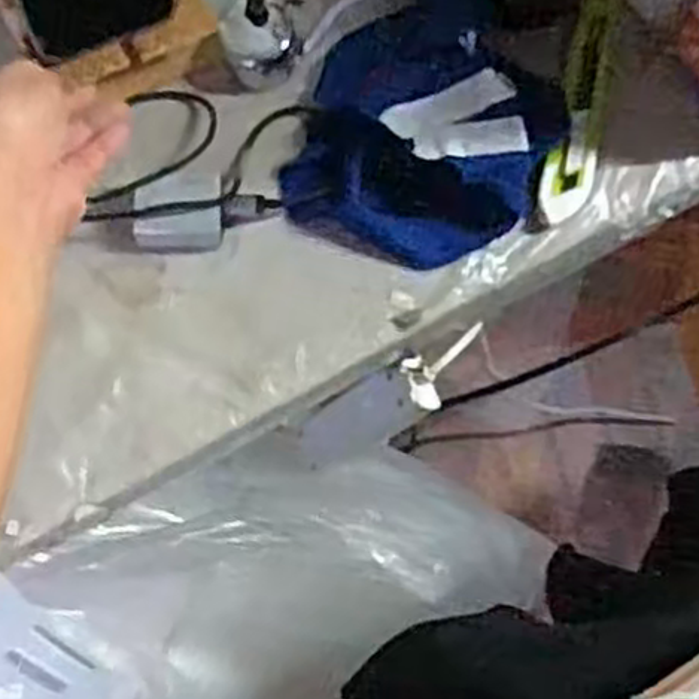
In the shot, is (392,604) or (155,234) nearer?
(155,234)

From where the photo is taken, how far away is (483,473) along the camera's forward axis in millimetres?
1392

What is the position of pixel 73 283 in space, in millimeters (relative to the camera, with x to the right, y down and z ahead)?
(-155, -36, 607)

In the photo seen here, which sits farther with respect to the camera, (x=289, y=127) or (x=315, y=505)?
(x=315, y=505)

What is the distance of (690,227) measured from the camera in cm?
149.4

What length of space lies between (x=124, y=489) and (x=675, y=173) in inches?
14.41

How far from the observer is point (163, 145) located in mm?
653

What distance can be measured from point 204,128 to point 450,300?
0.575 ft

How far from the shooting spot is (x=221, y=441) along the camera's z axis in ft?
1.959

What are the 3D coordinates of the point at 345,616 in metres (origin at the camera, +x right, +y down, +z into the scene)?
(-0.004, 0.197, 0.796)

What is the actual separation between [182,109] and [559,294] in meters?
0.890

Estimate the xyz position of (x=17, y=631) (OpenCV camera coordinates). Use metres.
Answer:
(-0.180, 0.152, 0.578)

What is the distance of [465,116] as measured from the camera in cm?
59.2

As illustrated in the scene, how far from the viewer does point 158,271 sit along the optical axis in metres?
0.619

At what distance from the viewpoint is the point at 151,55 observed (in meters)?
0.598

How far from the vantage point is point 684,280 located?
1.504 m

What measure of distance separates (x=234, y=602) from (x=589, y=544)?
67.6 cm

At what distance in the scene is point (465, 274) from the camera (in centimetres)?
61.6

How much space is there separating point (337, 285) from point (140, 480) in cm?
15.5

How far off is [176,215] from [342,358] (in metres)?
0.121
